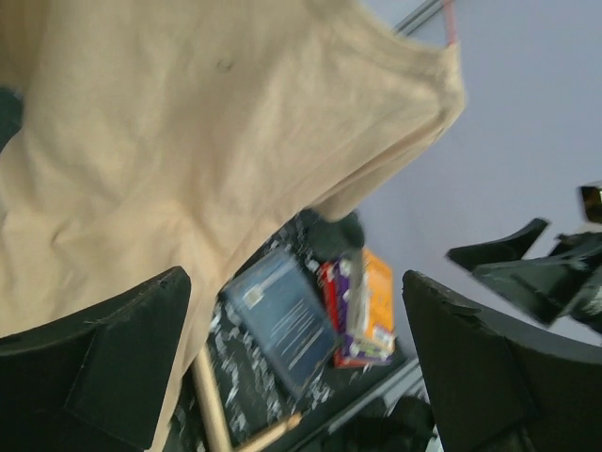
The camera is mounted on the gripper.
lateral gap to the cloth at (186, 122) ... 4 in left
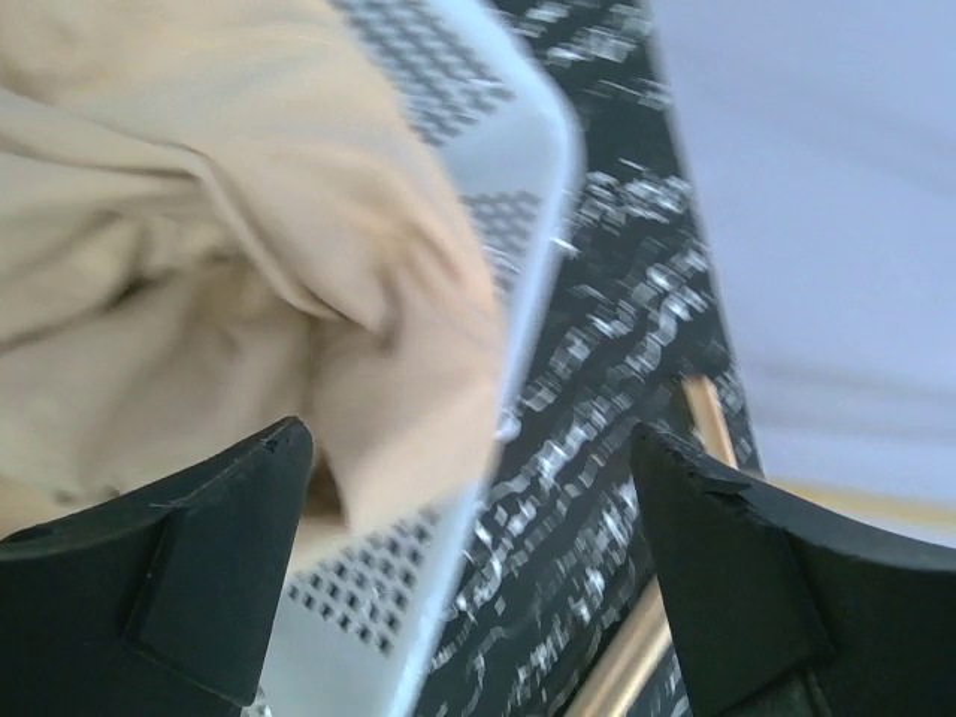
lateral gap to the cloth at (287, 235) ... 2 in left
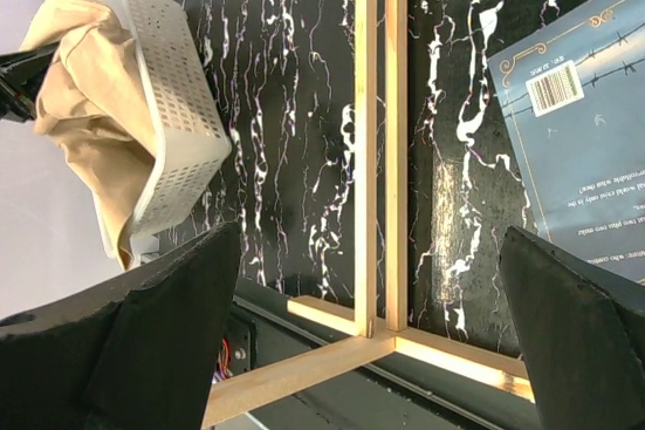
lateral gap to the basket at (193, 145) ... 8 in left
